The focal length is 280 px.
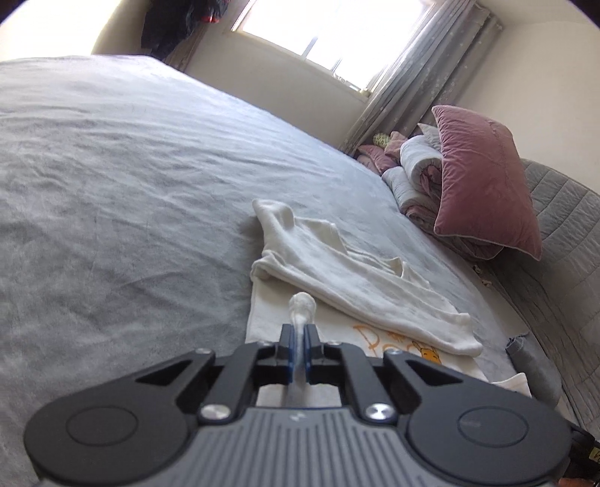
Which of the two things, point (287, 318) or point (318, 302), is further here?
point (318, 302)

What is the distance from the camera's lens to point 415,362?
8.5 cm

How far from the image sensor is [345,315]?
26.0 cm

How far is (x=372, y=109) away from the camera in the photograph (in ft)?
6.503

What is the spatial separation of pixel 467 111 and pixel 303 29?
1.860 m

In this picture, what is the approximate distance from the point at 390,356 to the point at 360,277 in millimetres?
244

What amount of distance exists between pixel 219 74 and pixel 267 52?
459 mm

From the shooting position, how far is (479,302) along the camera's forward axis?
590 mm

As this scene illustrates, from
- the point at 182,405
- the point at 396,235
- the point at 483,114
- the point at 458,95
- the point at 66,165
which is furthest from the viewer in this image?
the point at 458,95

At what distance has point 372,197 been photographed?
0.837 m

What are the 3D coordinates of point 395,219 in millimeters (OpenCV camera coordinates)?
(270, -121, 732)

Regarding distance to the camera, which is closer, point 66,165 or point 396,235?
point 66,165

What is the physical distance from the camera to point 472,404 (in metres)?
0.055

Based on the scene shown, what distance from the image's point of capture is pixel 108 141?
27.7 cm

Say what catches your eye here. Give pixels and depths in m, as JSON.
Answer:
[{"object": "cream shirt", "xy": [360, 284], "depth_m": 0.311}, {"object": "pink pillow", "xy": [484, 180], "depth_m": 0.716}, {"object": "bed", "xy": [113, 187], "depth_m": 0.223}]

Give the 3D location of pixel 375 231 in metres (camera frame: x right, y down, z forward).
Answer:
(0.159, -0.065, 0.557)

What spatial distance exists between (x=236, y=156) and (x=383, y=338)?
387mm

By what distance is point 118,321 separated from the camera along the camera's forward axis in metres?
0.137
